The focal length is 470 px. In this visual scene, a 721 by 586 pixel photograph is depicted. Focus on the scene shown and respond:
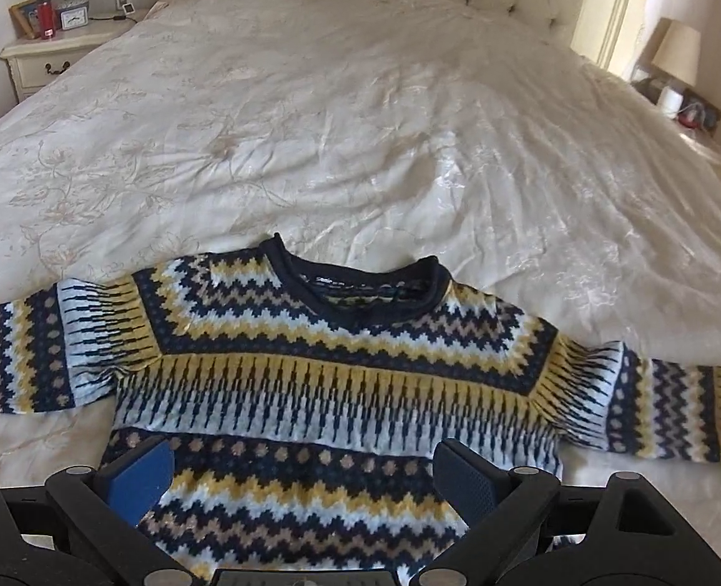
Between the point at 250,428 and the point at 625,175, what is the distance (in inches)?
34.72

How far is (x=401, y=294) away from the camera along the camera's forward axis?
48.3cm

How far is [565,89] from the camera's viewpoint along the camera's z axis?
114.7cm

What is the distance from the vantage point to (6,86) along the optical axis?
1.306 m

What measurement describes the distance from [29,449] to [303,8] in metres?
1.311

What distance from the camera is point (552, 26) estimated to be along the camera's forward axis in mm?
1436

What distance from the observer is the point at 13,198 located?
48.7cm

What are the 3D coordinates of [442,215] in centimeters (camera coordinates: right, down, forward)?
(10.8, -10.0, 59.2)

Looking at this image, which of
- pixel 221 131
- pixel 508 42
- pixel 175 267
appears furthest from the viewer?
pixel 508 42

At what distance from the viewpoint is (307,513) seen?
30.9 cm

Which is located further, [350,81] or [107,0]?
[107,0]

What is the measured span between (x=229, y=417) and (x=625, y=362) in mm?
406

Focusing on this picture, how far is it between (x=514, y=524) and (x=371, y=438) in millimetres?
300

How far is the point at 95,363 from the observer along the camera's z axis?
36.2cm

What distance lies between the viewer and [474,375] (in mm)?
429

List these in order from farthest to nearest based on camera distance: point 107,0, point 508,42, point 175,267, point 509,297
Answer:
point 107,0
point 508,42
point 509,297
point 175,267

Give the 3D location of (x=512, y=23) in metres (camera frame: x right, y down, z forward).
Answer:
(0.538, -0.921, 1.330)

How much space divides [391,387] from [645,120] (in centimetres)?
124.4

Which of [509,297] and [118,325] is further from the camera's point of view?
[509,297]

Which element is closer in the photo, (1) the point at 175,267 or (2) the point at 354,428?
(2) the point at 354,428

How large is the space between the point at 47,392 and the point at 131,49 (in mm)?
901

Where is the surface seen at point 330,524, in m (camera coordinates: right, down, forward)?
(-0.019, 0.167, 0.306)

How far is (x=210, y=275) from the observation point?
454mm
